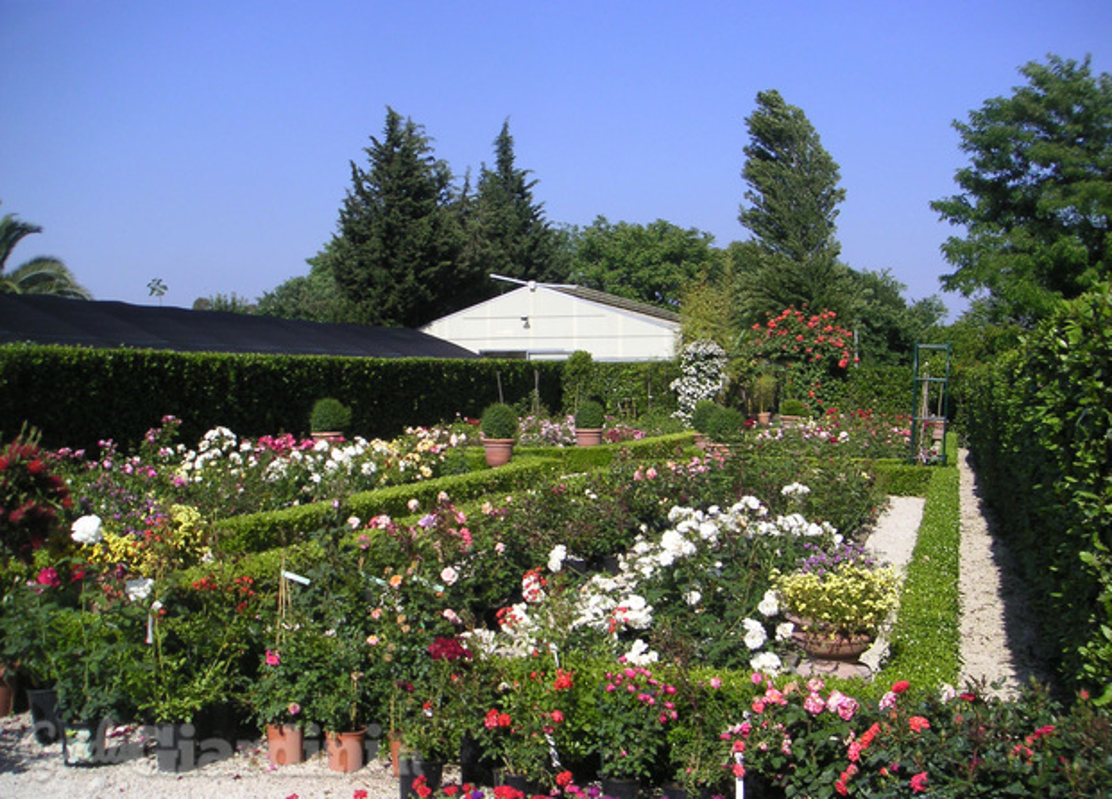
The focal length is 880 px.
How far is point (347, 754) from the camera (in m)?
3.979
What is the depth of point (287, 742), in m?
4.051
